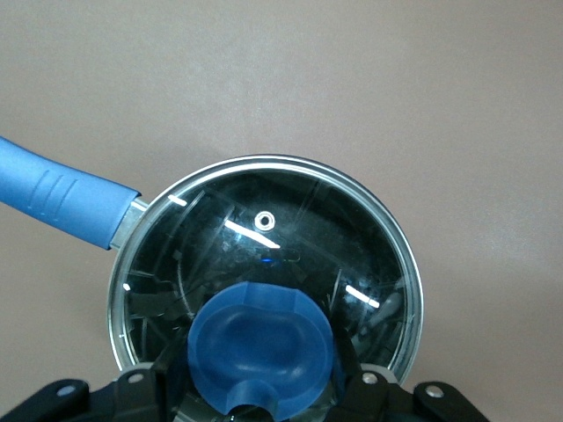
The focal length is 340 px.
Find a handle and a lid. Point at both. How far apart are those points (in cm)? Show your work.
Handle: pixel (83, 204), depth ≈ 17.8 cm
Lid: pixel (276, 220), depth ≈ 17.3 cm
Gap in the image plane ≈ 10.2 cm
Depth gap = 17.8 - 17.3 = 0.5 cm
Distance = sqrt(gap in the image plane^2 + depth gap^2) = sqrt(10.2^2 + 0.5^2) = 10.2 cm
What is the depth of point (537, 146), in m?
0.263
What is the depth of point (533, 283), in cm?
27.3
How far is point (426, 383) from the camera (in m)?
0.109
